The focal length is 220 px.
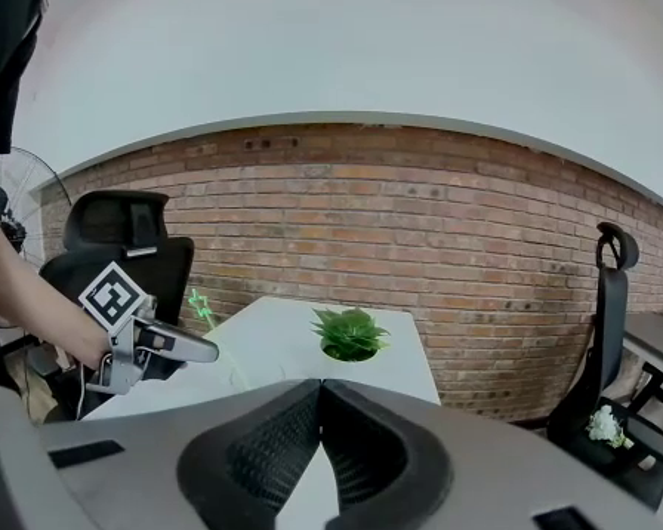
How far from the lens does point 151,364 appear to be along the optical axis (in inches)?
9.85

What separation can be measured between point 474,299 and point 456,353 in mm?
249

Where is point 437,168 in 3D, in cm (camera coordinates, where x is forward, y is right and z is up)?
(76.1, 39.4, 36.1)

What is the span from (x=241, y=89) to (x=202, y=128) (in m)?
0.218

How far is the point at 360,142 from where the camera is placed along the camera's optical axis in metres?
0.778

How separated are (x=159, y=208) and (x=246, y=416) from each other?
766 mm

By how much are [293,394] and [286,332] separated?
0.586 m

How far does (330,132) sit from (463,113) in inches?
18.48

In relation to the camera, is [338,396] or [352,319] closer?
[338,396]

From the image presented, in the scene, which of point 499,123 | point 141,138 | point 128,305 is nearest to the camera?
point 128,305

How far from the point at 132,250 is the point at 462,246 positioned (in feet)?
3.547

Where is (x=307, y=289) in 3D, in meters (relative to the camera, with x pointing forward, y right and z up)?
(0.900, -0.099, -0.099)

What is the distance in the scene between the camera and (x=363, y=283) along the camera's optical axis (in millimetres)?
869

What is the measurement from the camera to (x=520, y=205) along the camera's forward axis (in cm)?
74.0

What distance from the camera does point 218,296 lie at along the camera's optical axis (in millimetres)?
958

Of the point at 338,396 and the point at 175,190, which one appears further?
the point at 175,190

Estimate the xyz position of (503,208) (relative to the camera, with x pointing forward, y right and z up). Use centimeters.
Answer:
(75.2, 67.7, 22.7)

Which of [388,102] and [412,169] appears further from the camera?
[412,169]

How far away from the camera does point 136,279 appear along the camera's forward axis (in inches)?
20.41

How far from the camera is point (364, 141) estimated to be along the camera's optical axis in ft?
2.541

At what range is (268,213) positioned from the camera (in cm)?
86.6

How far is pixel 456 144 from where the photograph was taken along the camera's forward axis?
733 millimetres

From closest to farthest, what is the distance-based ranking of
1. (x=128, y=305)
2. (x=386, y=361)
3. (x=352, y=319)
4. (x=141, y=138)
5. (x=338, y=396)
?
1. (x=338, y=396)
2. (x=128, y=305)
3. (x=352, y=319)
4. (x=386, y=361)
5. (x=141, y=138)
